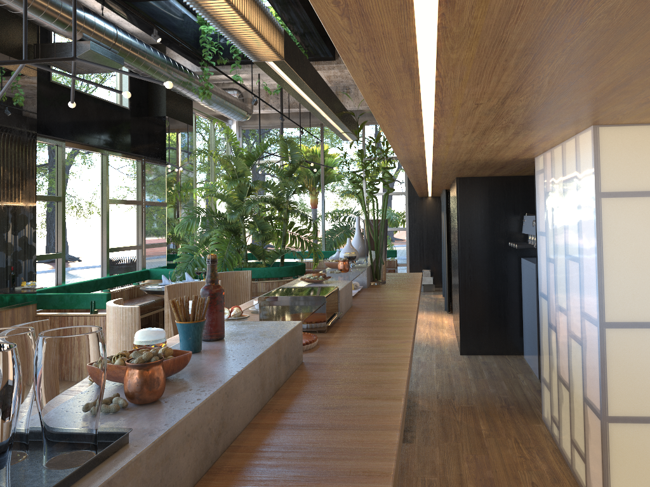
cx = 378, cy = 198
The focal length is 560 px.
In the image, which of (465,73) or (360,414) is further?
(465,73)

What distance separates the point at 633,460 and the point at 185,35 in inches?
284

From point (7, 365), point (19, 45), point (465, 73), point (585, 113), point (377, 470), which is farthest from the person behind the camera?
point (19, 45)

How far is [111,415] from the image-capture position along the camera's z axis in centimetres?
112

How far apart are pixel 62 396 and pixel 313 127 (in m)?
12.4

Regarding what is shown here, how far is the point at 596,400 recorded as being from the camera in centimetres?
289

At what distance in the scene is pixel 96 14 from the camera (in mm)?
6034

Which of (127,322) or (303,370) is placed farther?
(127,322)

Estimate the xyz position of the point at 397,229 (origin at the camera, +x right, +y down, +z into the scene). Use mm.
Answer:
(431, 699, 12794)

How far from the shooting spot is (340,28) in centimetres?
132

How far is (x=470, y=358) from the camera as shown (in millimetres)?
6239

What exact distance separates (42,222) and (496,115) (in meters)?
6.23

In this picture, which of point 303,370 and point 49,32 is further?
point 49,32

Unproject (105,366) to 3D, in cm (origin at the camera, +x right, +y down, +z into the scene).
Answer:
(-45, 27, 92)

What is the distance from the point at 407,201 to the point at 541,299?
28.0 feet

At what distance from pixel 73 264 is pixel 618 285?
683 cm

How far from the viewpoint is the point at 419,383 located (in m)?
5.33

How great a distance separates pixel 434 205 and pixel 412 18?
11382mm

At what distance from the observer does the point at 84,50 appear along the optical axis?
5918 mm

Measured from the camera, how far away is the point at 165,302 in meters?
4.08

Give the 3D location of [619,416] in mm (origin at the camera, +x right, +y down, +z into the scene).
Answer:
(1192, 1080, 2791)

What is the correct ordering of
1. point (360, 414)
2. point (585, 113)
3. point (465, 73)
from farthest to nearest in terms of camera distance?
point (585, 113)
point (465, 73)
point (360, 414)

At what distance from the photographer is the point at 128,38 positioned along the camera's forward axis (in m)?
6.61
